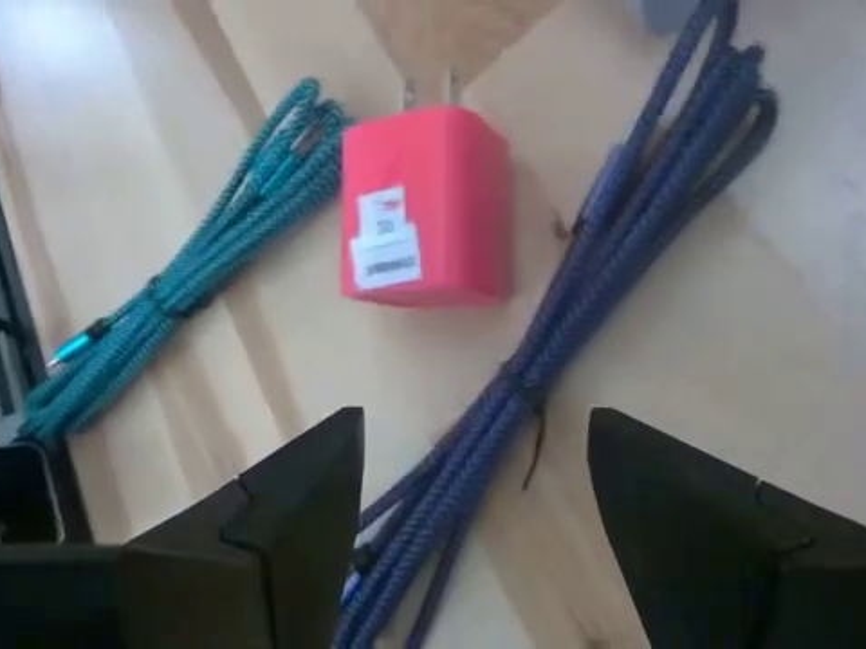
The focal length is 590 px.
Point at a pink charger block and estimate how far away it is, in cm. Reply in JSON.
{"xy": [426, 255], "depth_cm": 12.0}
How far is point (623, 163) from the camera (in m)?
0.12
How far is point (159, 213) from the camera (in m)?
0.21
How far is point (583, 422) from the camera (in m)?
0.13
